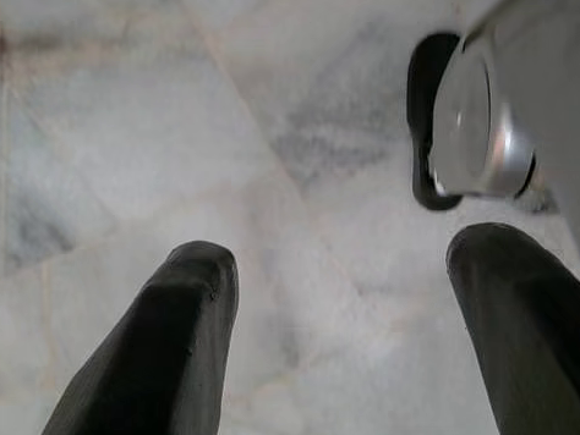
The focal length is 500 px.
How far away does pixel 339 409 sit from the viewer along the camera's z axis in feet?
2.13

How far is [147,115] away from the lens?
1.958 feet

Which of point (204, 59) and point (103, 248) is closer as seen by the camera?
point (204, 59)

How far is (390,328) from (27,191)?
1.598 feet

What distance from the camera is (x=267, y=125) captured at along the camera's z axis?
0.58m

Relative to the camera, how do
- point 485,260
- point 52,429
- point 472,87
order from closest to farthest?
1. point 52,429
2. point 485,260
3. point 472,87

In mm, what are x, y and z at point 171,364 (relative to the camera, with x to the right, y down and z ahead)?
(-15, 18, 62)

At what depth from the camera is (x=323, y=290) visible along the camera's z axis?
0.62m

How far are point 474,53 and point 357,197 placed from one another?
1.092ft

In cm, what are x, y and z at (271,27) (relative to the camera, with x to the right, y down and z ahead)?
(-2.0, -20.9, 55.5)

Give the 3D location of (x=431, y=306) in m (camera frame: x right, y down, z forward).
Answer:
(0.174, 0.109, 0.598)

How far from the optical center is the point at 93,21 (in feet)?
1.90

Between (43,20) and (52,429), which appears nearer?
(52,429)

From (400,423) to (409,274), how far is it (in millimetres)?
206

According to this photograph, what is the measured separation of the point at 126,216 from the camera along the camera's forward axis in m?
0.63

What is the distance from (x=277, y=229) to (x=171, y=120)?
0.585 ft

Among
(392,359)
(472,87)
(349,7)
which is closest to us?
(472,87)

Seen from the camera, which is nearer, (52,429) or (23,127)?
(52,429)

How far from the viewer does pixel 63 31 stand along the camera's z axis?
0.59 metres

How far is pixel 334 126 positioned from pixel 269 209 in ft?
0.41

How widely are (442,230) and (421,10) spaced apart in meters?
0.24

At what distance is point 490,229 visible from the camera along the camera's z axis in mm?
96

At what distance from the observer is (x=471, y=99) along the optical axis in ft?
0.87
